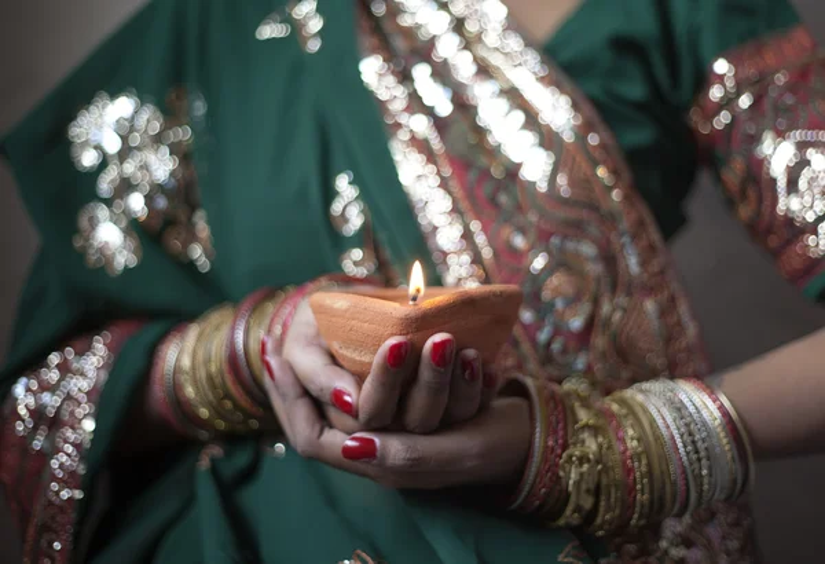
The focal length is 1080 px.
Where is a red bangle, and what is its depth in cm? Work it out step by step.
Location: (557, 454)
Edges: (553, 513), (557, 387)
Size in the image = √((557 − 553)² + (513 − 387)²) = 126 px
Actual size ≈ 5.9 cm
Distance from the camera = focal length × actual size ÷ size in the image = 1080 × 5.9 ÷ 126 = 50.6 cm
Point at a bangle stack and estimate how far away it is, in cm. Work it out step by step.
Location: (630, 454)
Edges: (528, 465), (748, 443)
Size in the image = √((748 − 528)² + (465 − 443)²) = 221 px
Actual size ≈ 10.4 cm
Distance from the camera = focal length × actual size ÷ size in the image = 1080 × 10.4 ÷ 221 = 50.8 cm
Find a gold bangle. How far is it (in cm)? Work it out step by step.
Location: (579, 457)
Edges: (578, 526), (582, 378)
Size in the image = √((582 − 578)² + (526 − 378)²) = 148 px
Actual size ≈ 6.8 cm
Distance from the camera = focal length × actual size ÷ size in the image = 1080 × 6.8 ÷ 148 = 49.6 cm
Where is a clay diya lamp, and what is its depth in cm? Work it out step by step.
Location: (414, 319)
Edges: (318, 325), (516, 314)
Size in the image = √((516 − 318)² + (325 − 314)²) = 198 px
Actual size ≈ 8.0 cm
Distance from the camera = focal length × actual size ÷ size in the image = 1080 × 8.0 ÷ 198 = 43.6 cm
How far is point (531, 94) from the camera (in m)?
0.64
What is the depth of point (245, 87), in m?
0.66
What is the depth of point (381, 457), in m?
0.47
